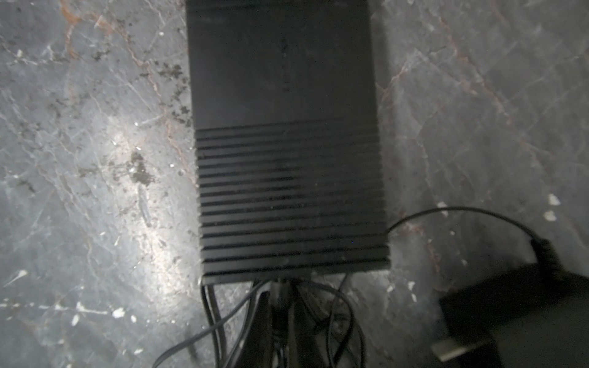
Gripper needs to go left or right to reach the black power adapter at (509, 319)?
right
